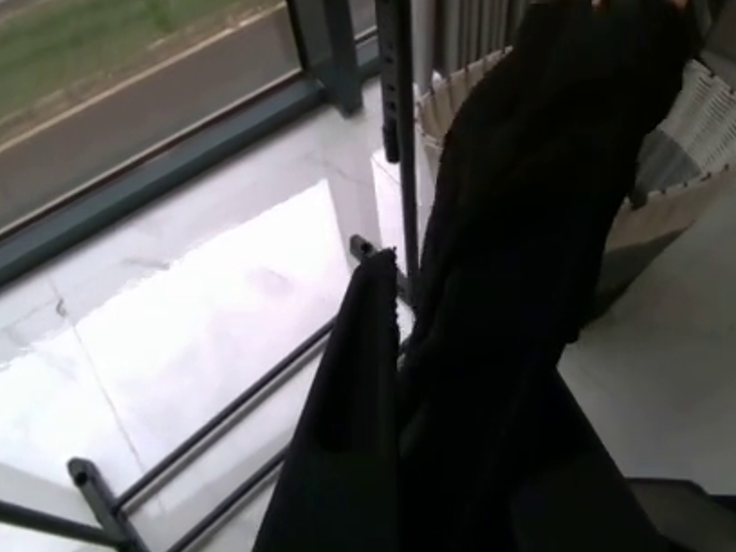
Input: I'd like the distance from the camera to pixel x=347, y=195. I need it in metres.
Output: 1.43 m
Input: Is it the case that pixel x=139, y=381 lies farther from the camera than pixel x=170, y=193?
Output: no
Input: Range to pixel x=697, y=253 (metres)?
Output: 1.29 m
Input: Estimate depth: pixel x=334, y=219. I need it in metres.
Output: 1.40 m
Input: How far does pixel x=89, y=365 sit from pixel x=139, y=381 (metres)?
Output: 0.13 m
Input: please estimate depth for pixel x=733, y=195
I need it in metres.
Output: 1.36 m
